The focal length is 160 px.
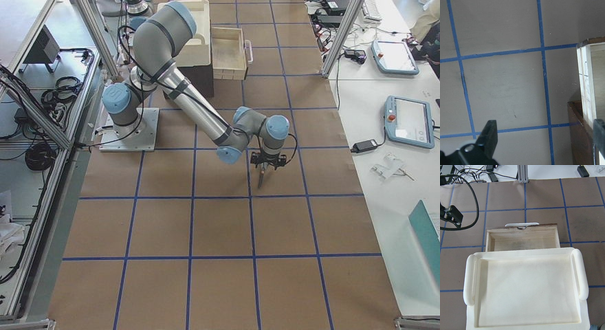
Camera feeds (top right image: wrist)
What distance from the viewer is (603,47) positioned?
32.0cm

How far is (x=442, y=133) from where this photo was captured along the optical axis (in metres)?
0.517

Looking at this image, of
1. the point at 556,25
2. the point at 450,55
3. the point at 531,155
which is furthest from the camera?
the point at 531,155

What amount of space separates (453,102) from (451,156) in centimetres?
42.4

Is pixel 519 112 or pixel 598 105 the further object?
pixel 519 112

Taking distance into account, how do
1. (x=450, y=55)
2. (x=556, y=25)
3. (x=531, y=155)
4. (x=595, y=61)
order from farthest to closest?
(x=531, y=155), (x=450, y=55), (x=556, y=25), (x=595, y=61)

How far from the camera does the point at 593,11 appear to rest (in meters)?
0.417

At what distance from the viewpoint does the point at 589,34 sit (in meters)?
0.430

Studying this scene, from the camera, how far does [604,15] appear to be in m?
0.417

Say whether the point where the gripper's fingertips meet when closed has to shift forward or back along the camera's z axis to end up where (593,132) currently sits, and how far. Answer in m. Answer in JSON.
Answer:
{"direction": "back", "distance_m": 0.021}

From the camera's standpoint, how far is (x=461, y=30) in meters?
0.451

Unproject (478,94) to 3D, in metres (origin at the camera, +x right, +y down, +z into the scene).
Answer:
(-0.130, 0.036, 0.484)

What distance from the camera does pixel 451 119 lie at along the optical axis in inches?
19.89

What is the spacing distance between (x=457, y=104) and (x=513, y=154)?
9.21 inches

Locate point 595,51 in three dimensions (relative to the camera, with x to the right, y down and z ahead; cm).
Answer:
(15.3, -6.4, 32.6)

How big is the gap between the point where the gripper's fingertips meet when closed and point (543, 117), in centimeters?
33.6

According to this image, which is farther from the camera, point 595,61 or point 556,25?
point 556,25

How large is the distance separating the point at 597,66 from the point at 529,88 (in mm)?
202

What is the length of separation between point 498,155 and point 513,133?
94mm

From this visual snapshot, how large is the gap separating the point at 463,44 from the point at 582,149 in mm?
408

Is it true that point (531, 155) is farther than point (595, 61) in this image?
Yes

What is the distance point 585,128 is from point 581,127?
0.029 metres

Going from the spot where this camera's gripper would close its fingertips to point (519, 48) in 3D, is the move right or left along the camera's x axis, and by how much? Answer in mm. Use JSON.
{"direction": "left", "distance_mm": 30}

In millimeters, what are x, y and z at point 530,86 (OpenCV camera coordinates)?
(23, 11, 469)

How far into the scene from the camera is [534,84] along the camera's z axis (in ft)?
1.534

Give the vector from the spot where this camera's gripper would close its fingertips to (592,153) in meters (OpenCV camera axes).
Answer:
(0.104, 0.090, 0.123)

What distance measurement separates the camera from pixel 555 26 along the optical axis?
432 mm
